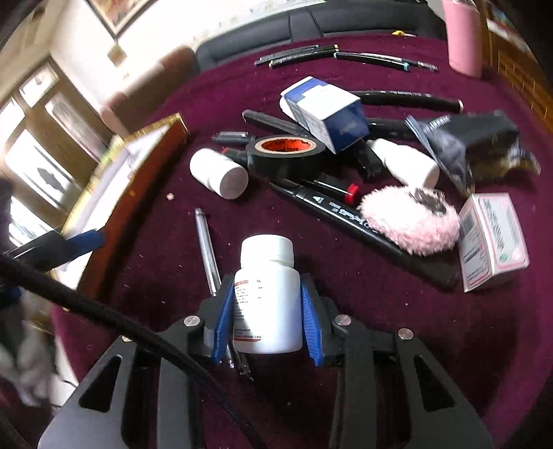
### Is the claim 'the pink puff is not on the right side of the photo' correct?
no

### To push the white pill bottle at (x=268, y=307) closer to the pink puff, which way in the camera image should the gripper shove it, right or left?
right

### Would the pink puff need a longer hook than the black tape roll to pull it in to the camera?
no

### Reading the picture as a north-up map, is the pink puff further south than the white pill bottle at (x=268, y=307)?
no

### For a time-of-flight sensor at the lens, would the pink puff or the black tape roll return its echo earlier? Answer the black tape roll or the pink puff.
the pink puff

